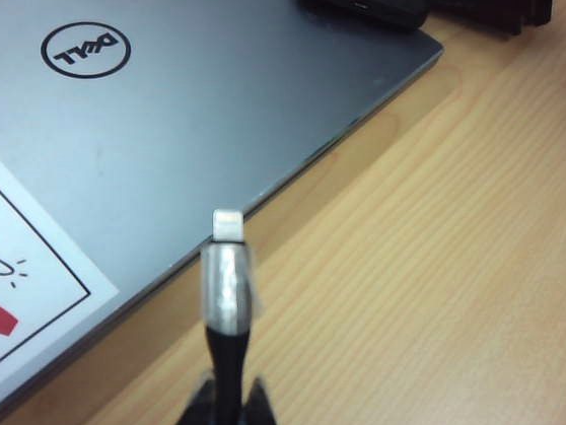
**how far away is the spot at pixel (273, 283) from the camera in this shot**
Approximately 19.6 centimetres.

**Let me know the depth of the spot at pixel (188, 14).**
Approximately 24.7 centimetres.

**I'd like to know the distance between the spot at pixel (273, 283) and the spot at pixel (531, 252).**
Approximately 12.9 centimetres.

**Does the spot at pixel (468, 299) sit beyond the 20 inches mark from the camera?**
No.

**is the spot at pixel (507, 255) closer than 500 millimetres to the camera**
Yes.

